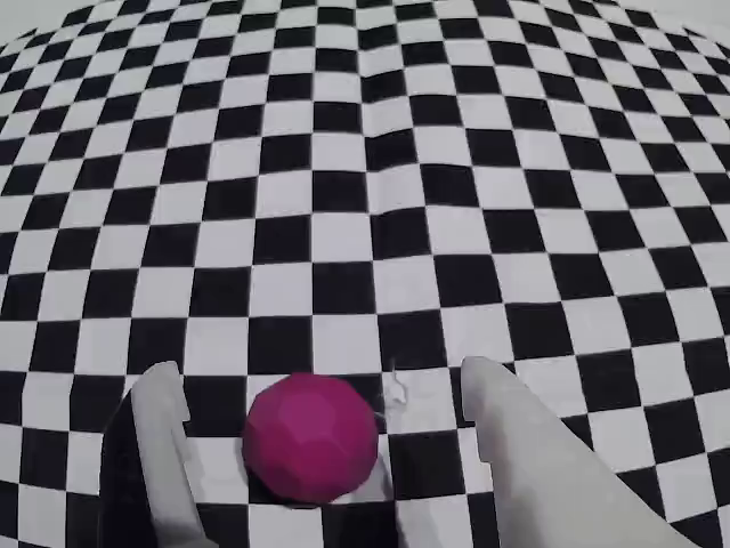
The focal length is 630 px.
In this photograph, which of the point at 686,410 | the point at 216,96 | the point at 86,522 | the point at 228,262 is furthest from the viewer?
the point at 216,96

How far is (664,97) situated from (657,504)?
0.200 m

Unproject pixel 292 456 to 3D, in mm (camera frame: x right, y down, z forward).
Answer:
(-27, 43, 136)

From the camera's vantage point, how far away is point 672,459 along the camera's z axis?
0.171 m

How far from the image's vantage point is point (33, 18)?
302 mm

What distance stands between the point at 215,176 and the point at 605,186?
151 millimetres

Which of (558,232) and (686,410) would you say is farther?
(558,232)

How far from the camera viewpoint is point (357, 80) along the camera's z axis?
26.2 centimetres

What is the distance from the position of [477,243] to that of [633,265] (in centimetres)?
5.8

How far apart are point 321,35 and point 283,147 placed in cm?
8.1

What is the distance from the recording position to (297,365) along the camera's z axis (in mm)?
182

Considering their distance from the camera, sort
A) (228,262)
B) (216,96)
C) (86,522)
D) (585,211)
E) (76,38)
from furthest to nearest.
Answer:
(76,38) > (216,96) > (585,211) > (228,262) > (86,522)

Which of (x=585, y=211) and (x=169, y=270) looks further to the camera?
(x=585, y=211)

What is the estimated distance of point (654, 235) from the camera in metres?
0.221

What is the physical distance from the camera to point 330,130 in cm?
24.0

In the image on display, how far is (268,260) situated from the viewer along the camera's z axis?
0.666ft

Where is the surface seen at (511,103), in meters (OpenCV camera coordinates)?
(0.043, -0.070, 0.255)

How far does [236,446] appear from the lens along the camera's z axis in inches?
6.52

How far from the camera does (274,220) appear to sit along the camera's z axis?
213 mm

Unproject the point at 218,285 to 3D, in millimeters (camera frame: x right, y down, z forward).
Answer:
(-62, 5, 196)

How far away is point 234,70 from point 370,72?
0.062 m

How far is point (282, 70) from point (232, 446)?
17.0cm
